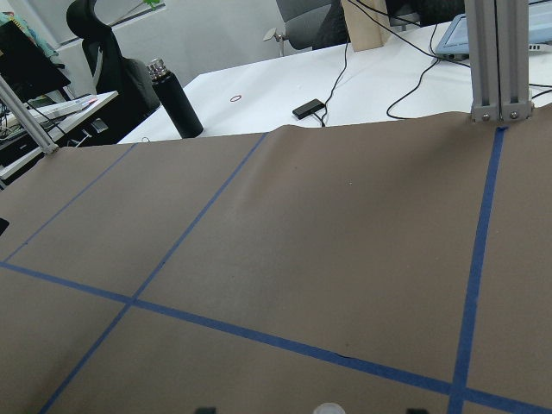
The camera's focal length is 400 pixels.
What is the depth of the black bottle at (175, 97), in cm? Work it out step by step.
Actual span ≈ 6.7 cm
Edges: (162, 105), (183, 93)
Span in the image = √((183 − 162)² + (105 − 93)²) = 24 px
Distance = focal length × actual span / span in the image = 400 × 6.7 / 24 = 111.7 cm
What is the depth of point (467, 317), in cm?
34.5
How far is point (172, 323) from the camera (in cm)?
47.2
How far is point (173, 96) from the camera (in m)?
1.09
